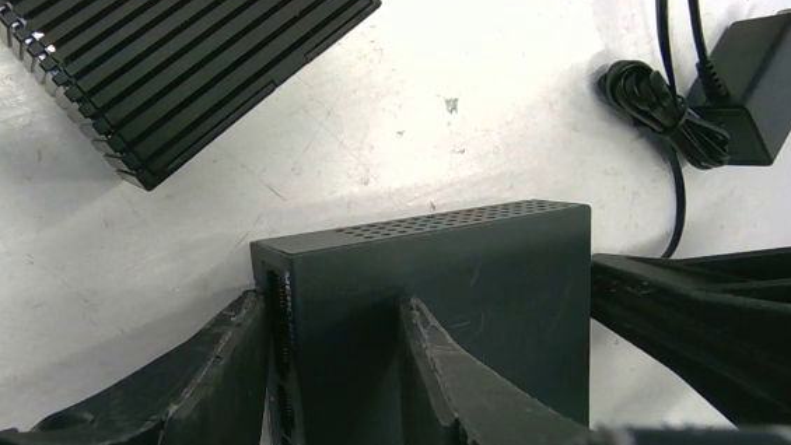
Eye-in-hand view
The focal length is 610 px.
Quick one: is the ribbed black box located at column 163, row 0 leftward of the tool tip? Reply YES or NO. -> YES
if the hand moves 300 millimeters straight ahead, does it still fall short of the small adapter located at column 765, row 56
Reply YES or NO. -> NO
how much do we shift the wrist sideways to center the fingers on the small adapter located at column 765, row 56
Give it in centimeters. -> right: 15.3 centimeters
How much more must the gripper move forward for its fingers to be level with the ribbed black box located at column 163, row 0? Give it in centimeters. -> about 2.3 centimeters
